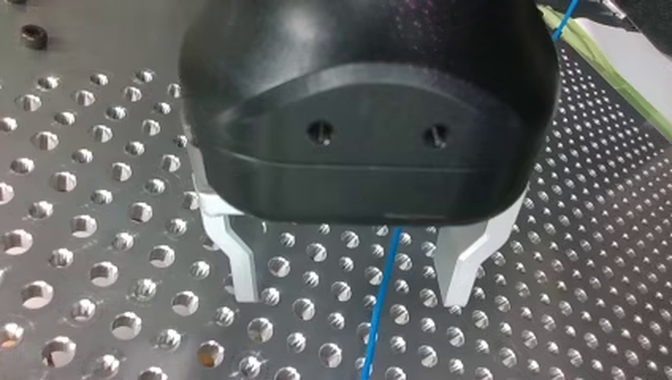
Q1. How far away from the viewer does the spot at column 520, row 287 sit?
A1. It's 29.0cm away.

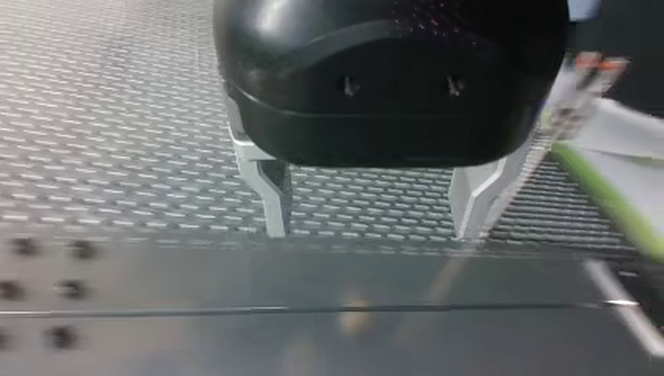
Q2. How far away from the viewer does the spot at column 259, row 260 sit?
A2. It's 31.7cm away.

